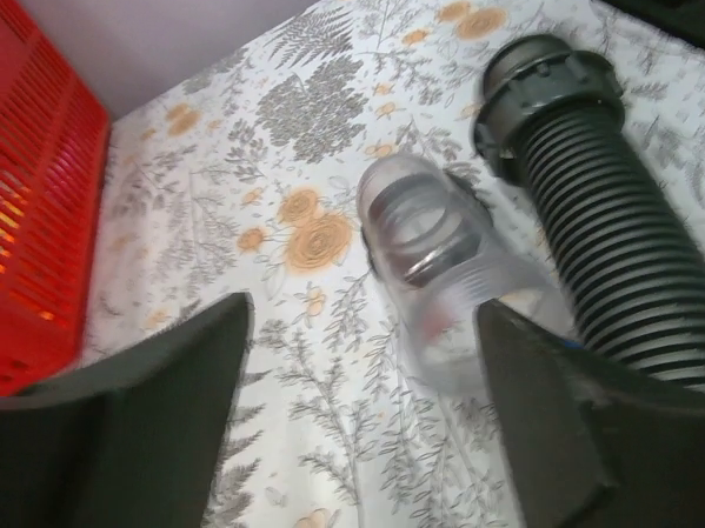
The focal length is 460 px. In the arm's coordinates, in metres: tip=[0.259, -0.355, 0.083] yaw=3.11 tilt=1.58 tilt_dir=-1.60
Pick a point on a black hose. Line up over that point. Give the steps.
Black hose: at (652, 309)
Spot straight below the gripper: (430, 385)
Error right in the picture ≈ 0.081 m
Error up in the picture ≈ -0.011 m, ignoring height (the point only appears above the landing spot because of the viewpoint)
Picture right, in the arm's axes = (cos(yaw), sin(yaw)) = (cos(3.11), sin(3.11)) = (-1.000, 0.032)
Picture up, in the arm's axes = (-sin(yaw), cos(yaw)) = (-0.032, -1.000)
Move = error right × picture right + error up × picture up = 0.081 × (-1.000, 0.032) + (-0.011) × (-0.032, -1.000) = (-0.081, 0.014) m
Goal = tip + move = (0.259, -0.355) + (-0.081, 0.014) = (0.178, -0.341) m
Length of the move = √((-0.081)² + 0.014²) = 0.082 m
Lined up to begin with (within 0.02 m)? 0.082 ≥ 0.02, so no
